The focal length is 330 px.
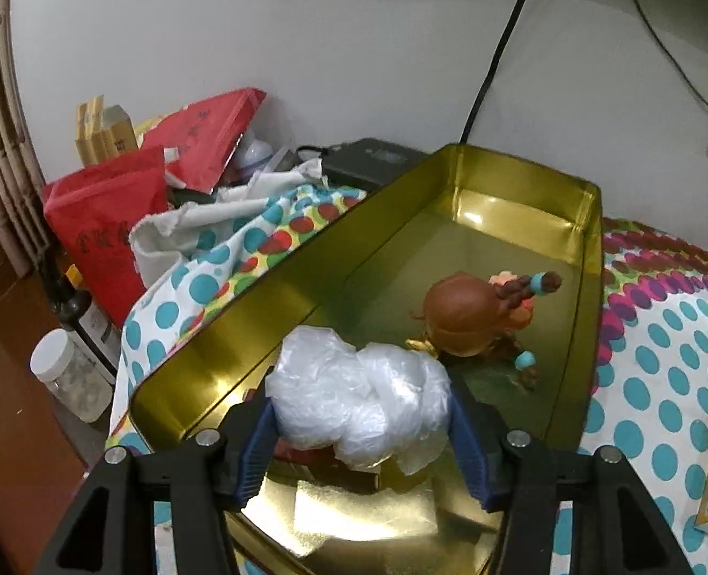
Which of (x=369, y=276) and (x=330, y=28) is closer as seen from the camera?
(x=369, y=276)

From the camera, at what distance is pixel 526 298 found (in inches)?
5.86

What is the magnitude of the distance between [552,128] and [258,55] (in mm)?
404

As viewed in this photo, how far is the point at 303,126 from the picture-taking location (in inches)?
17.04

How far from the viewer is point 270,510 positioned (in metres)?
0.12

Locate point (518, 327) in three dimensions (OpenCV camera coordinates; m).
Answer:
(0.087, 0.021, 0.159)

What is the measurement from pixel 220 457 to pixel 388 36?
16.15 inches

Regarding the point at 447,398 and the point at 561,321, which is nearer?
the point at 447,398

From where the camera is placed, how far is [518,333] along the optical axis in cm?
18.6

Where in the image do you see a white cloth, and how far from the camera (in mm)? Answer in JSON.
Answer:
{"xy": [218, 214], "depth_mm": 284}

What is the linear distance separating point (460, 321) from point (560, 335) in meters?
0.09

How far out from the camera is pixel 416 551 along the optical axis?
105mm

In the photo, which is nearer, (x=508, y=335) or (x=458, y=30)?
(x=508, y=335)

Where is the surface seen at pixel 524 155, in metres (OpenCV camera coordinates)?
(0.195, -0.152, 0.322)

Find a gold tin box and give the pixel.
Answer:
[590,247]

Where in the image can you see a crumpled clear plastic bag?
[358, 397]

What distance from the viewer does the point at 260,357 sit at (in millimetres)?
178

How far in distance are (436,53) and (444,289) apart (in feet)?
0.97

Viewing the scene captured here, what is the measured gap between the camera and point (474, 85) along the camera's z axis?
0.977ft

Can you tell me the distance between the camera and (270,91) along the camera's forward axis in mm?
413
